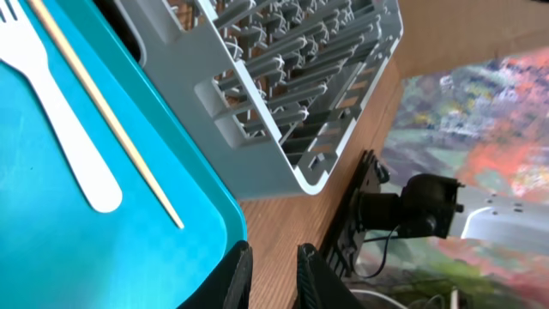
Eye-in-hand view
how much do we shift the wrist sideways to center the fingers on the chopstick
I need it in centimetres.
10.4 to the left
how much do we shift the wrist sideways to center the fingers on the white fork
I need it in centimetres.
16.0 to the left
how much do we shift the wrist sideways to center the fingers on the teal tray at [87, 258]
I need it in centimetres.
13.4 to the left
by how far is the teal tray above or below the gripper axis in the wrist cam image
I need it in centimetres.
8.1 down
